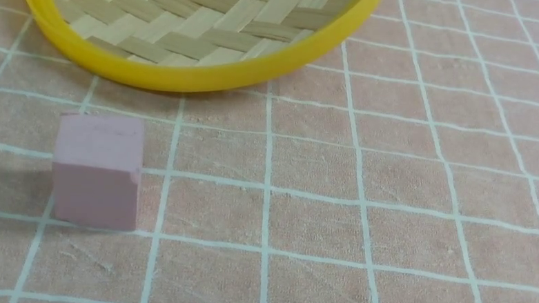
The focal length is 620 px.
Query: Leaving out the nearer of the shallow woven bamboo lid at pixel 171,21 and the small pink cube at pixel 97,152 to the camera, is the small pink cube at pixel 97,152 the one left?
a) no b) yes
Result: a)
Query: If pixels are streamed from the bottom row upward, does the shallow woven bamboo lid arrive before the small pink cube at pixel 97,152?
a) no b) yes
Result: a)
Query: On which side should I place a label so it sits over the small pink cube at pixel 97,152, right or left?
a) left b) right
Result: a)
